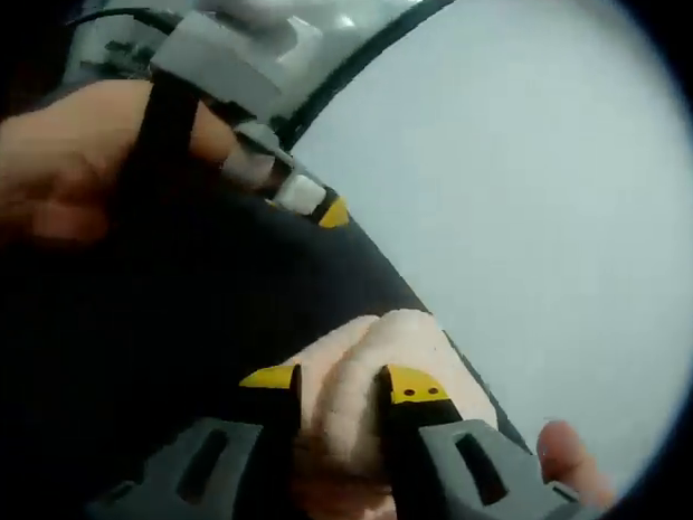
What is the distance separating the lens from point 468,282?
0.47 m

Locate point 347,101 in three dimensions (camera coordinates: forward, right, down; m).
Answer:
(0.612, 0.002, -0.492)

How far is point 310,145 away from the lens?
67.5cm

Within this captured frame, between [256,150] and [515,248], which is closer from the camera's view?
[256,150]

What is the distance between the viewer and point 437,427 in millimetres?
53

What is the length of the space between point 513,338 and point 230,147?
1.901ft

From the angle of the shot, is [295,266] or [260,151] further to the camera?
[295,266]

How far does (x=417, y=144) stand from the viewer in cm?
52.1

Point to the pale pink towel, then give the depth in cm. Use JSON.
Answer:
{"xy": [358, 365], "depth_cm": 10.4}

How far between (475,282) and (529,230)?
173mm

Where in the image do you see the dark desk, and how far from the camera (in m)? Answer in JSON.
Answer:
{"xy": [157, 325], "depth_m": 0.089}

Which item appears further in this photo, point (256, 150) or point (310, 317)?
point (310, 317)

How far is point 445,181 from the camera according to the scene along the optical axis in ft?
1.62

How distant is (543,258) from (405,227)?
342 mm

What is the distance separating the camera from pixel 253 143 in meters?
0.09

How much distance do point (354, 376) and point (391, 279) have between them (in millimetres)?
384

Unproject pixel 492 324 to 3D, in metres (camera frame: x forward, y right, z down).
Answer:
(0.438, 0.324, 0.145)

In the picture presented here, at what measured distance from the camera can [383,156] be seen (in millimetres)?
565

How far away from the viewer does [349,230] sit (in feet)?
1.64
